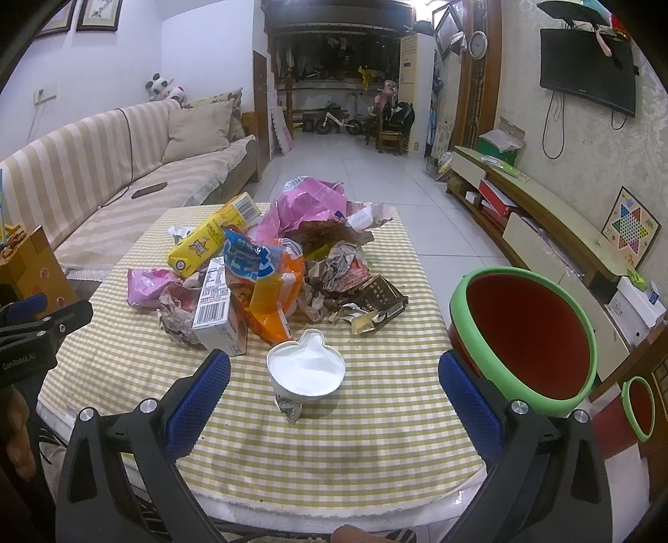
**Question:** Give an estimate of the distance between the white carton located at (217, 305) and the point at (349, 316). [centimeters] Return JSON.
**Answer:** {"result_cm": 14.1}

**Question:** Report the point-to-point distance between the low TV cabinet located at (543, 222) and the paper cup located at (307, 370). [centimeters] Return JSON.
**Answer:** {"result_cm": 127.5}

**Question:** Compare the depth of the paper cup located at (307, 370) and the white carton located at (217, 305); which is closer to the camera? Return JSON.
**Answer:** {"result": "paper cup"}

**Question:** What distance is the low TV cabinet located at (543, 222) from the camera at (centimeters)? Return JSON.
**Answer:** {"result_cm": 88.5}

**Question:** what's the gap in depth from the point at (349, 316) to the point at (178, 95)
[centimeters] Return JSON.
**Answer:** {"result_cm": 104.7}

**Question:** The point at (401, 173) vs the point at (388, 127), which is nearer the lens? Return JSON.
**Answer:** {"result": "point at (401, 173)"}

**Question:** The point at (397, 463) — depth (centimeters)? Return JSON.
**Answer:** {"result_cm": 17.0}

